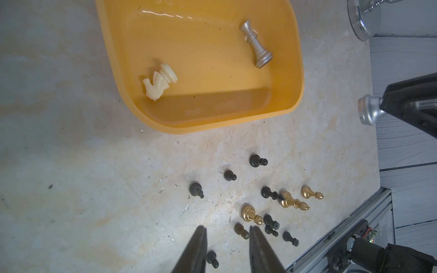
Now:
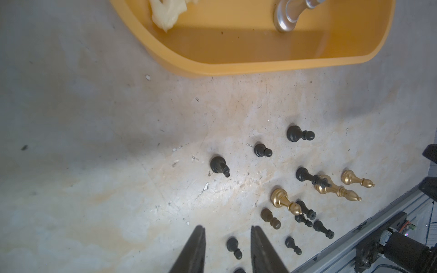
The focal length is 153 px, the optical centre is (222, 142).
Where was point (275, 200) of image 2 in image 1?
[244, 215]
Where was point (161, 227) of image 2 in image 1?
[150, 244]
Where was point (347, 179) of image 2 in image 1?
[305, 194]
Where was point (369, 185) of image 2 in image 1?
[321, 197]
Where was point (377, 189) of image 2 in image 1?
[336, 200]
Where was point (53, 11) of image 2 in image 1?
[81, 95]
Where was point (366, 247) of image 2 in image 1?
[335, 254]
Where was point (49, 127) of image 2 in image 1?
[70, 170]
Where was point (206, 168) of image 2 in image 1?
[186, 192]
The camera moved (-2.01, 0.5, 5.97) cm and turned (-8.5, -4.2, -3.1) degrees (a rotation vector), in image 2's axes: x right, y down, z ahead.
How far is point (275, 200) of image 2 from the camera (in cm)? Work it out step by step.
Same point in image 1: (244, 215)
Lens distortion: small, but non-square pixels can throw off triangulation
Estimated depth ≈ 20.3 cm
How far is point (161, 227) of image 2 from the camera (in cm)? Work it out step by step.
Same point in image 1: (150, 244)
Lens distortion: small, but non-square pixels can throw off triangulation
Estimated depth ≈ 15.7 cm
